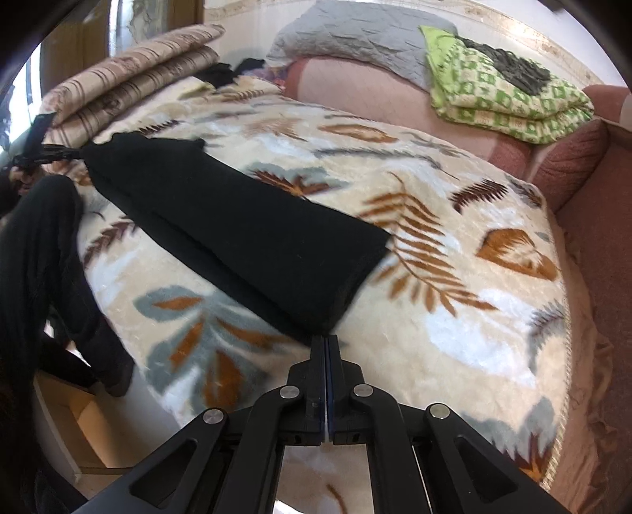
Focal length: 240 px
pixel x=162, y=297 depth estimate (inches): 7
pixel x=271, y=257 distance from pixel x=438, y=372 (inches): 6
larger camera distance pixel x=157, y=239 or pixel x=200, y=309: pixel x=157, y=239
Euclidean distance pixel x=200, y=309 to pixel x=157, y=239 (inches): 4
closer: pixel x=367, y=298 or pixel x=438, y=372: pixel x=438, y=372
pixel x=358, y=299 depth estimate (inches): 7
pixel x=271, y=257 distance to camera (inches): 7
